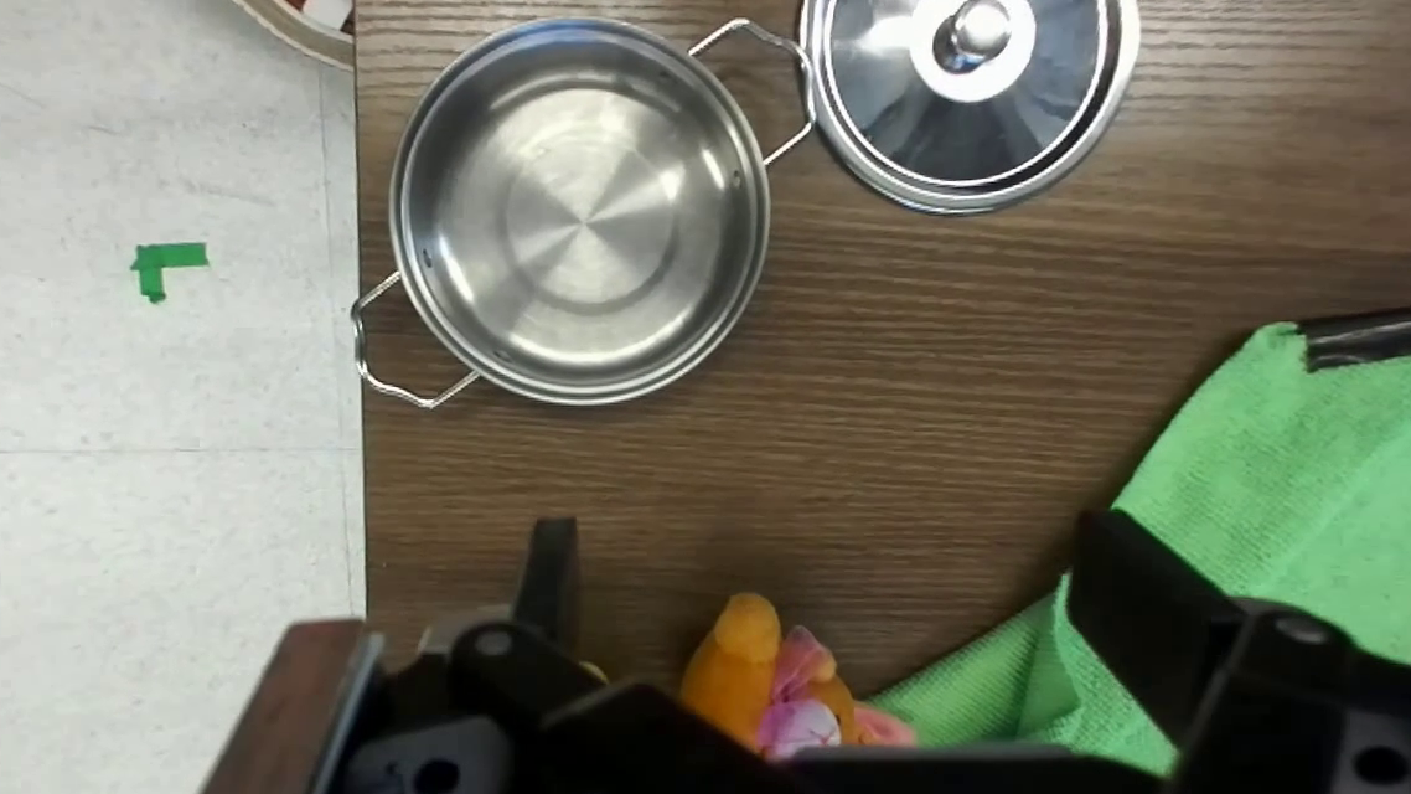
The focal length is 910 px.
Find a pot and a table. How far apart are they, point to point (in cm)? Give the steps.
Pot: at (584, 223), depth ~ 27.2 cm
Table: at (899, 398), depth ~ 28.9 cm
Gap across the image ~ 11.1 cm
Depth gap = 28.9 - 27.2 = 1.7 cm
Total distance = sqrt(gap across the image**2 + depth gap**2) = sqrt(11.1**2 + 1.7**2) = 11.2 cm
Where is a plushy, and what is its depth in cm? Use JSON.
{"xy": [740, 680], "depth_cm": 26.8}
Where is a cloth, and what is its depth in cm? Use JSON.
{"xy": [1347, 498], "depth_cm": 28.7}
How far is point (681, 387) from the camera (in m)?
0.286
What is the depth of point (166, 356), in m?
1.011
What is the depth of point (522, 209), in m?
0.271
